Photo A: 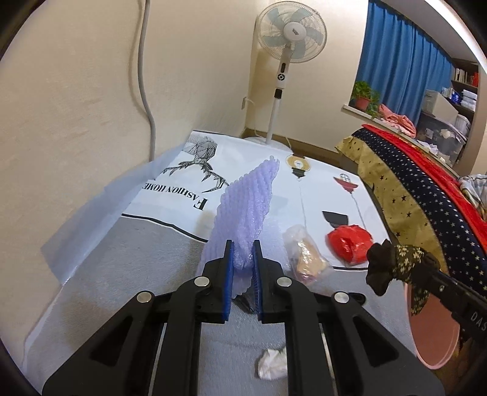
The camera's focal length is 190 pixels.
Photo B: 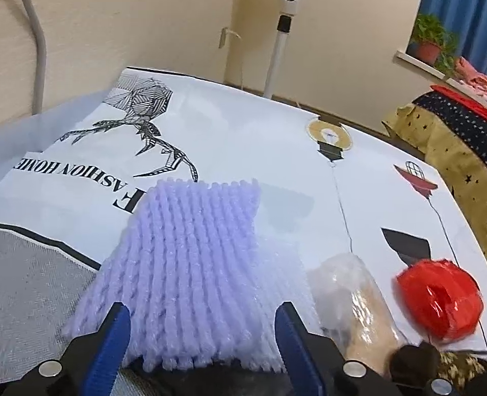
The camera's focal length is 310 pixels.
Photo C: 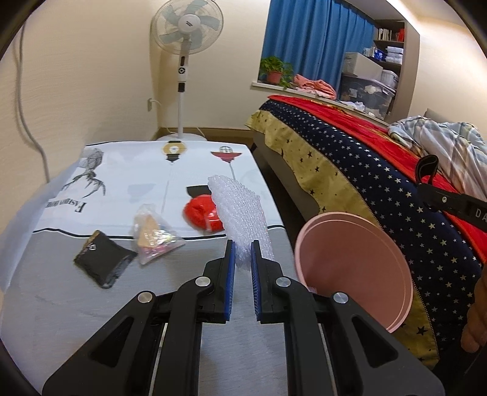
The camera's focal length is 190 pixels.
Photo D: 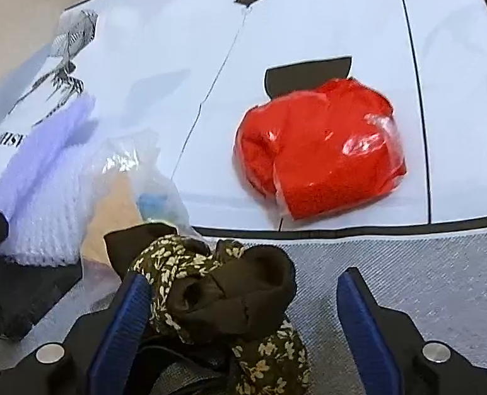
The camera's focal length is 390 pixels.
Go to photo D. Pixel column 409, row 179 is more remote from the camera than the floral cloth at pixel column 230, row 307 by 2 inches.
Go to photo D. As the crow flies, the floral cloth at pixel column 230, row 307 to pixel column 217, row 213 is 3 inches.
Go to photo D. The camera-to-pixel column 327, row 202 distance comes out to 6 inches.
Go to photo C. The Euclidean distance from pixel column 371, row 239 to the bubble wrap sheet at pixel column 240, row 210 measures 13 inches.
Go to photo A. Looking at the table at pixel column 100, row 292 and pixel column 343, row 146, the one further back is pixel column 343, row 146.
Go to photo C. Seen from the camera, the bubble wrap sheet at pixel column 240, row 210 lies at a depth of 6 inches.
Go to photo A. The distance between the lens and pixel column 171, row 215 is 10 inches.
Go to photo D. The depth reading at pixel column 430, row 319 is 5 inches.
